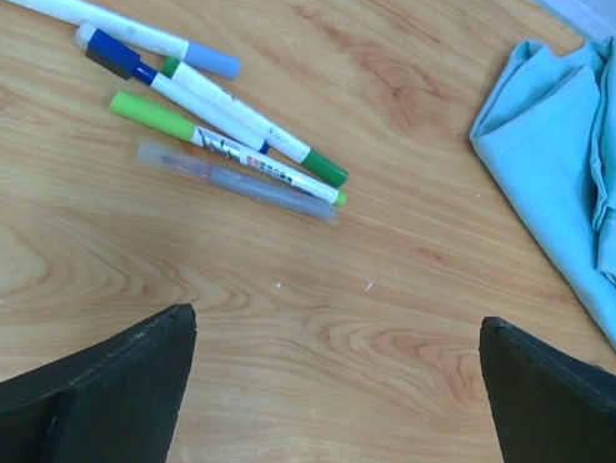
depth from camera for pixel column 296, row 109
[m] Roughly 0.312 metres.
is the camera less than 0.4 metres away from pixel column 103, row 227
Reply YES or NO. YES.
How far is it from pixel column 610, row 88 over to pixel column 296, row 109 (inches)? Roughly 11.9 inches.
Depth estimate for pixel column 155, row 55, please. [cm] Roughly 27.6 centimetres.
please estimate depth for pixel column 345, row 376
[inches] Roughly 11.8 inches.
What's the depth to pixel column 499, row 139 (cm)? Roughly 35.8 centimetres.
